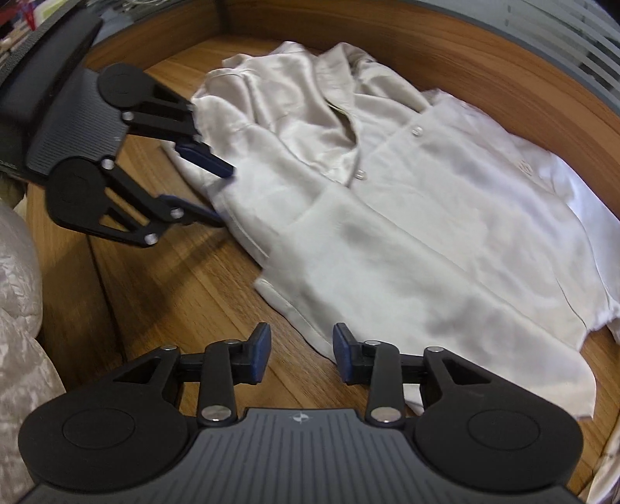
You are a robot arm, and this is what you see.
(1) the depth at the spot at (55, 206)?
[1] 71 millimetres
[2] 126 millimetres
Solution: [2]
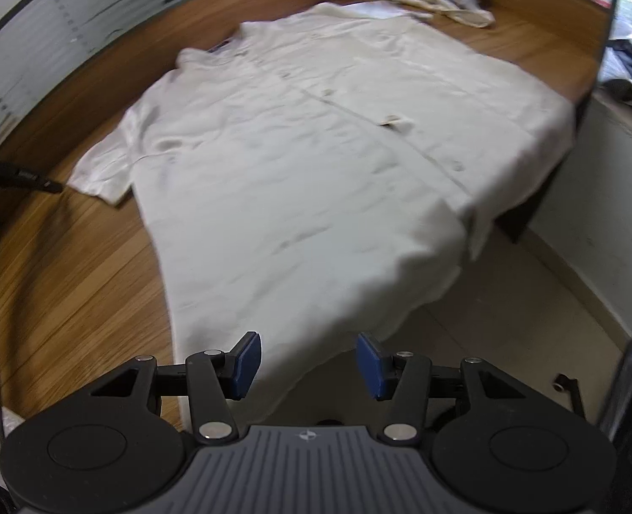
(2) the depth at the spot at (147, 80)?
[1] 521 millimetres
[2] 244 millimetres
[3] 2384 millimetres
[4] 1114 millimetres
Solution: [1]
